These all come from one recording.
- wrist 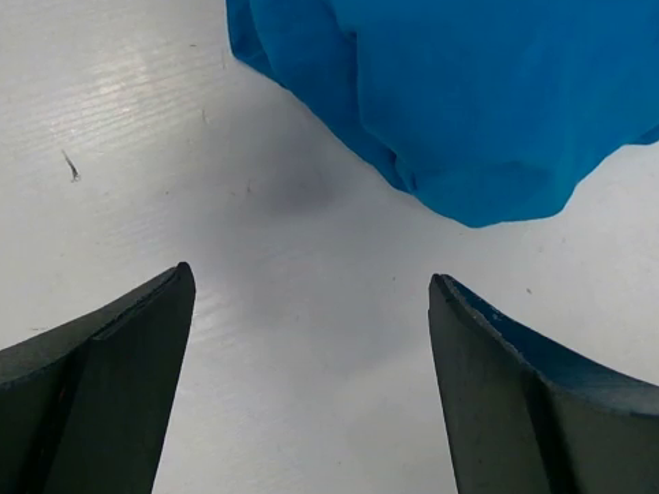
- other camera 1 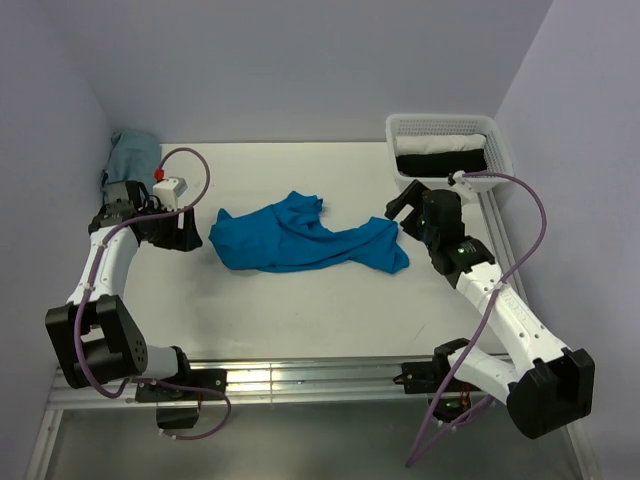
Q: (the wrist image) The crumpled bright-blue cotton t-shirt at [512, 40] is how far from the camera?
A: roughly 19.2 centimeters
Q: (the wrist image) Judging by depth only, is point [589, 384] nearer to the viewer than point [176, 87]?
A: yes
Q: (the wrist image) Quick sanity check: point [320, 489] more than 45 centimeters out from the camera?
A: no
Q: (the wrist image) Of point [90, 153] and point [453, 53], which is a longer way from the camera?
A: point [90, 153]
